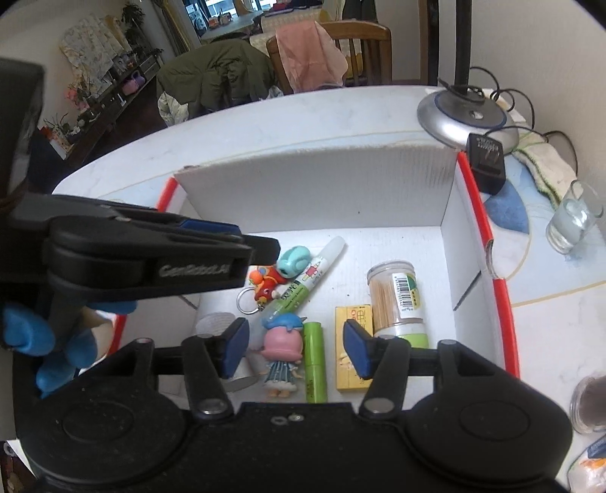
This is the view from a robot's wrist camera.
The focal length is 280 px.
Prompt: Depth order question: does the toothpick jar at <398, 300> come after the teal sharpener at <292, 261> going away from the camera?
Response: no

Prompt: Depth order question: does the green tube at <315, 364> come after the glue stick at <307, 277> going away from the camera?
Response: no

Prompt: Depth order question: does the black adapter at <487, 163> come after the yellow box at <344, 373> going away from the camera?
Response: yes

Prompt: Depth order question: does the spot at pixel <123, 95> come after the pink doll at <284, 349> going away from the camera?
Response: yes

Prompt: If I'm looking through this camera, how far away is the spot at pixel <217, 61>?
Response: The camera is 94.2 cm from the spot at pixel <217, 61>.

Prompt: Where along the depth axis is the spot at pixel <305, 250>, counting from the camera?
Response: Around 27.7 cm.

